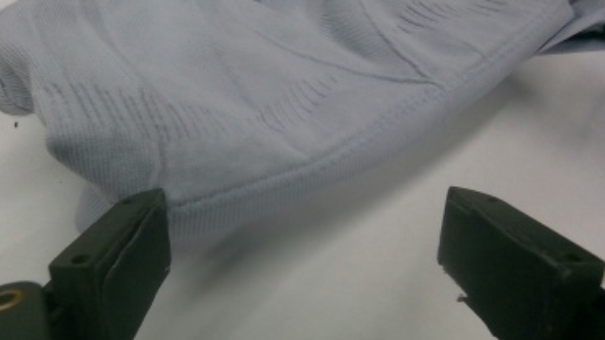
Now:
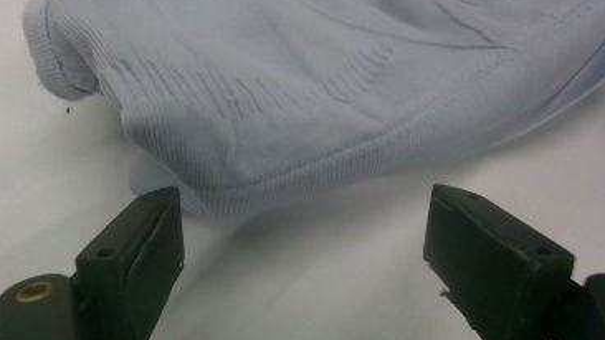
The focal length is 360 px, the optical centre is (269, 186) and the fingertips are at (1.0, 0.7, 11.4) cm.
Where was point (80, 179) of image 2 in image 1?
[36, 200]
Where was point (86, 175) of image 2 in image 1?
[42, 197]
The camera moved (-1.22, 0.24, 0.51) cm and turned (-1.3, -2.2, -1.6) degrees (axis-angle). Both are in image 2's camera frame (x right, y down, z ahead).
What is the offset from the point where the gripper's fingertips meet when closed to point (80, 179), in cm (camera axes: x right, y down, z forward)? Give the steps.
In image 1: (36, 200)
Lens distortion: small
With the camera's turn undone = (36, 200) rotated by (1.3, 2.2, 1.6) degrees = (55, 185)
Shift in x = 55 - 80 = -25 px
Pixels from centre = 55 - 269 = -214 px
Depth = (focal length * move right - pixels from centre * move ahead) / shift = (360 * (-1.22) - (-214) * 0.51) / (-25) = (-439.2 - (-109.14)) / (-25) = -330.06 / (-25) = 13.2 cm
Right of the camera = (x - centre x) * depth / focal length = (80 - 269) * 13.2 / 360 = -6.9 cm
Down from the camera = (y - centre y) * depth / focal length = (179 - 186) * 13.2 / 360 = -0.3 cm
From the fingertips = (right, down, depth) - fingertips = (-6.9, -0.3, 13.2) - (1.0, 0.7, 11.4) = (-7.9, -1.0, 1.8) cm
Is that point where the fingertips would close? no
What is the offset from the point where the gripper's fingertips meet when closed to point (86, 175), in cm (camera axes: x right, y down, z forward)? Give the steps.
In image 1: (42, 197)
Lens distortion: small
With the camera's turn undone = (42, 197) rotated by (1.3, 2.2, 1.6) degrees = (61, 183)
Shift in x = 61 - 86 = -25 px
Pixels from centre = 61 - 269 = -208 px
Depth = (focal length * move right - pixels from centre * move ahead) / shift = (360 * (-1.22) - (-208) * 0.51) / (-25) = (-439.2 - (-106.08)) / (-25) = -333.12 / (-25) = 13.3 cm
Right of the camera = (x - centre x) * depth / focal length = (86 - 269) * 13.3 / 360 = -6.8 cm
Down from the camera = (y - centre y) * depth / focal length = (175 - 186) * 13.3 / 360 = -0.4 cm
From the fingertips = (right, down, depth) - fingertips = (-6.8, -0.4, 13.3) - (1.0, 0.7, 11.4) = (-7.8, -1.1, 1.9) cm
Is that point where the fingertips would close? no
